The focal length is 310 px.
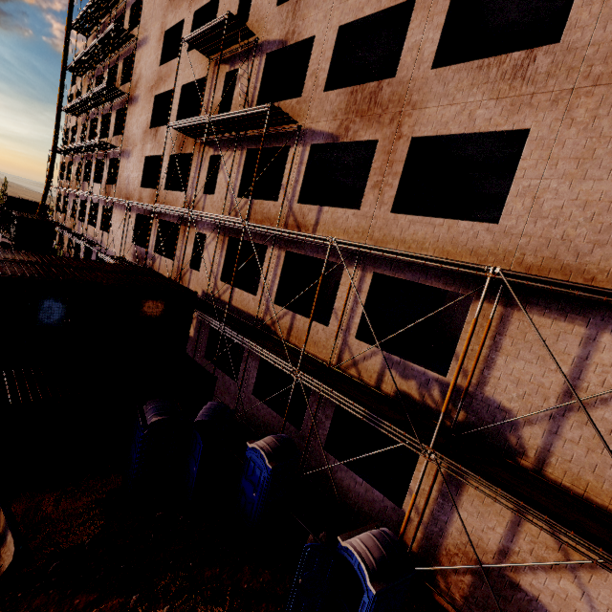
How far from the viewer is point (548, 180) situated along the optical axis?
6.77 m

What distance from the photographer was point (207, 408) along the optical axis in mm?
9430

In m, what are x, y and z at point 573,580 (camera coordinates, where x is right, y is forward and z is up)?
(5.44, 6.22, -5.59)

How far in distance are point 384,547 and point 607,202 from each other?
8250mm

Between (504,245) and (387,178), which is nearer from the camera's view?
(504,245)

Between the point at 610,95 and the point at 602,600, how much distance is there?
9.97 meters

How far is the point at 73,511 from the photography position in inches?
306

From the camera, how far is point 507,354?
7125 millimetres

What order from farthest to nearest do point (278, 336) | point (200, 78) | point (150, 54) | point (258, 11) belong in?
point (150, 54), point (200, 78), point (258, 11), point (278, 336)

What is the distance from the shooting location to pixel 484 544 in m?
7.25

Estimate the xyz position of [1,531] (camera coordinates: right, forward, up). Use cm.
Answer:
(-656, 659, -485)

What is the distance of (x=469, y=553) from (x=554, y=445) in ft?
11.4

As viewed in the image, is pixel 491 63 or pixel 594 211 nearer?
pixel 594 211

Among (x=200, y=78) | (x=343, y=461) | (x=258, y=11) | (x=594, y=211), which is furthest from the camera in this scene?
(x=200, y=78)

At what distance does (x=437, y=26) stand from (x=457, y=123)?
3.04 metres

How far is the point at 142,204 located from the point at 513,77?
1898 centimetres

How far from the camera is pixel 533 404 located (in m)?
6.77

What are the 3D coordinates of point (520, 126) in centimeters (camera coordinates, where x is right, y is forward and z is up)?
(502, 715, 419)

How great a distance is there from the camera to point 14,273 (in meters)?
8.60

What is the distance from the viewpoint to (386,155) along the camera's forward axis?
368 inches

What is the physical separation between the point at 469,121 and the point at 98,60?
117ft

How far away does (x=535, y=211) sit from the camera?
6891 mm

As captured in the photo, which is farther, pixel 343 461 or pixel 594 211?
pixel 343 461
